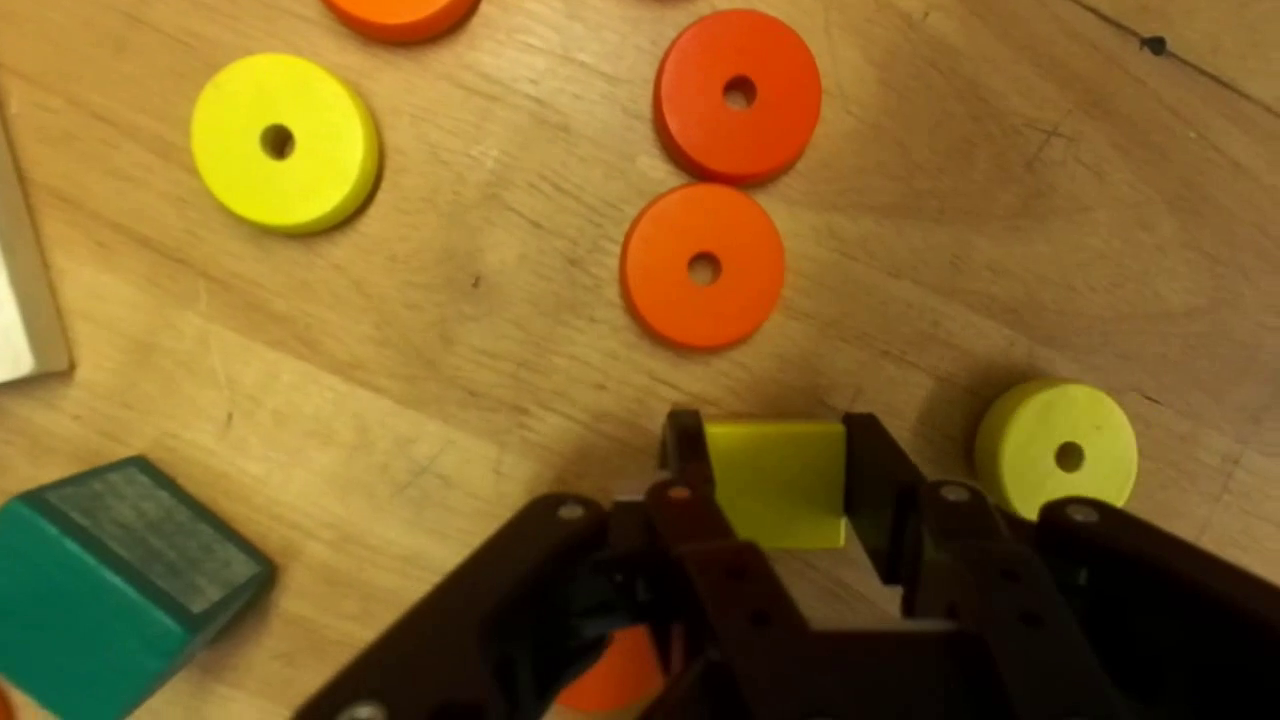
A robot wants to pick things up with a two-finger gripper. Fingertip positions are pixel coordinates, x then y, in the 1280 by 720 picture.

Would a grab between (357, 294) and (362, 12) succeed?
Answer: No

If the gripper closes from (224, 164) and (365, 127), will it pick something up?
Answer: No

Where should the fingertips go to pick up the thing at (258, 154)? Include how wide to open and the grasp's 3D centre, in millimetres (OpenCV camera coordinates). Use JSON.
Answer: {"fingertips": [[174, 183], [414, 109]], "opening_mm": 54, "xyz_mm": [-75, -47, 159]}

